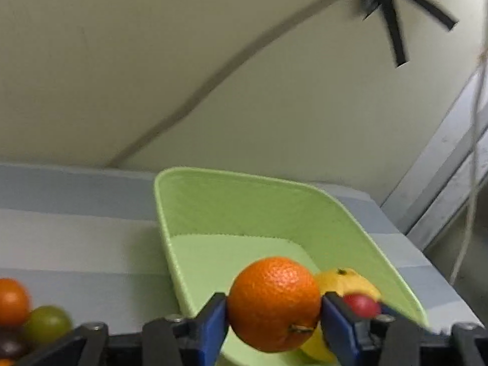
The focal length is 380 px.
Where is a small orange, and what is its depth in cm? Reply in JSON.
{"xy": [273, 298], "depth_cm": 12.9}
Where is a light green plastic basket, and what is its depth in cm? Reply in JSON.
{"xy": [221, 221], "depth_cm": 31.2}
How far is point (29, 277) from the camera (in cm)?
19.8
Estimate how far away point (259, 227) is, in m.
0.336
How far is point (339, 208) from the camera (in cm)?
34.0
